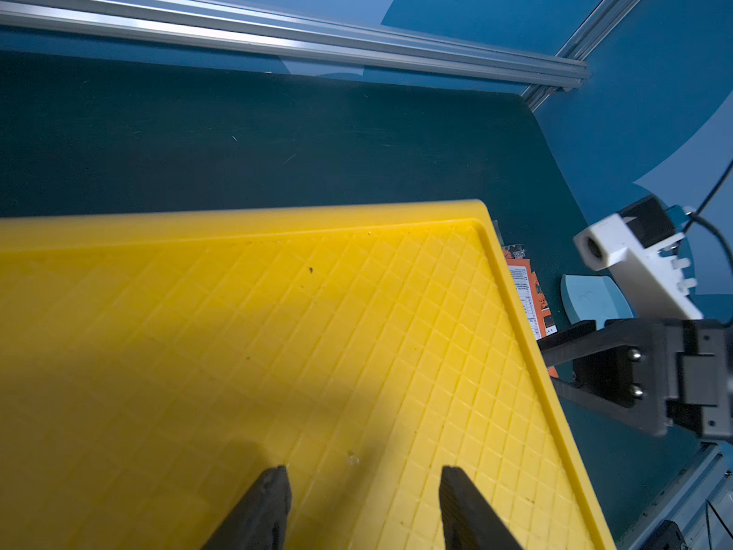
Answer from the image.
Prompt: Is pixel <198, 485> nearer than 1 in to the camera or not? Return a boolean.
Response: false

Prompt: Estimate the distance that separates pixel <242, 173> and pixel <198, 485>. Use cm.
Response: Around 32.0 cm.

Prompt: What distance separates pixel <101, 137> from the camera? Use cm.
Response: It's roughly 30.8 cm from the lens.

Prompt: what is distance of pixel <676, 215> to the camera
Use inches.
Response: Somewhere near 8.0 in.

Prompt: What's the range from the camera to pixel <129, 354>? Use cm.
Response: The camera is 9.4 cm from pixel <129, 354>.

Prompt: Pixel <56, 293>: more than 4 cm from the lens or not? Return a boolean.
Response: true

